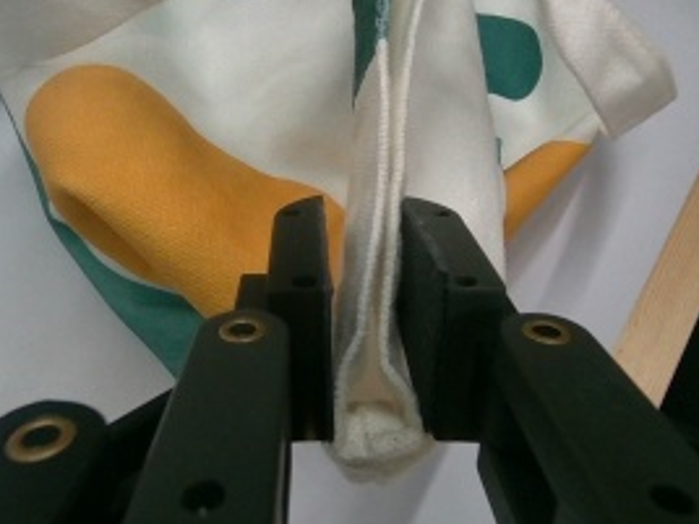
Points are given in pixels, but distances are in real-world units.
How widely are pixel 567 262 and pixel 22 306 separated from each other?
0.218 m

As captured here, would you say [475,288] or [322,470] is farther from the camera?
[322,470]

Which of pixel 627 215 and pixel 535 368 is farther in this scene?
pixel 627 215

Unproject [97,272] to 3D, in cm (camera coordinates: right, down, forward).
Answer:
(-9.2, 0.4, 20.3)

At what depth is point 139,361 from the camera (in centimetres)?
20.1

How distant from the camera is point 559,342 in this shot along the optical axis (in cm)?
7.5

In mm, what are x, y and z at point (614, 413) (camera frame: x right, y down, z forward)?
(29, 16, 63)

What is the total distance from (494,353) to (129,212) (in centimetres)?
10.9

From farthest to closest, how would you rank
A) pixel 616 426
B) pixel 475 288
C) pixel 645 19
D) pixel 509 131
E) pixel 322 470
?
pixel 645 19 → pixel 509 131 → pixel 322 470 → pixel 475 288 → pixel 616 426

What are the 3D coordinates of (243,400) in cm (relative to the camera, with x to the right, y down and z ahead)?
(-1.2, 1.6, 6.3)

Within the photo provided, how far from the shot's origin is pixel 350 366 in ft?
0.315

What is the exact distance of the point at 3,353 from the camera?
195 mm

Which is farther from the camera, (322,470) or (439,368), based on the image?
(322,470)

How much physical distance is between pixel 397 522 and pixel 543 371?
144 mm

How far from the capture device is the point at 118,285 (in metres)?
0.201

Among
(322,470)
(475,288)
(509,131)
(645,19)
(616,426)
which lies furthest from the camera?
(645,19)

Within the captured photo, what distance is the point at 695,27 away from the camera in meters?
0.314

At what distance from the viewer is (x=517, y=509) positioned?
0.072 m

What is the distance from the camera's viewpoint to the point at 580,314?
0.777 ft

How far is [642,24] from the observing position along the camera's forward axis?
31.0 centimetres

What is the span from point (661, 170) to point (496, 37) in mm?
102

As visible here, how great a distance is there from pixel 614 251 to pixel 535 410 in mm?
210

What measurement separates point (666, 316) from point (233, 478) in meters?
0.241
